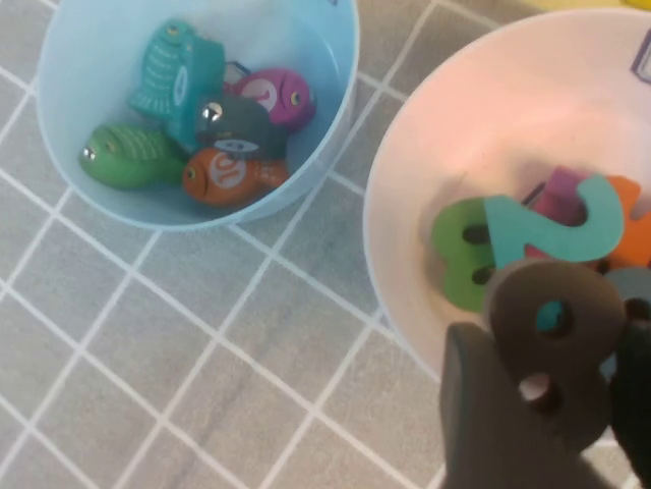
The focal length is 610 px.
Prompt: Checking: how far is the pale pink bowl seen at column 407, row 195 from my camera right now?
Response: 7.9 inches

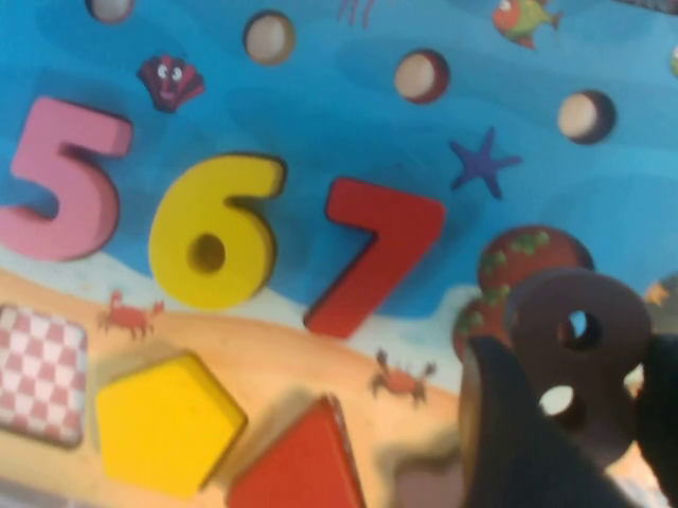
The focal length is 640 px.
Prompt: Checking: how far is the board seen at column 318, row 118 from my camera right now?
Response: 5.9 inches

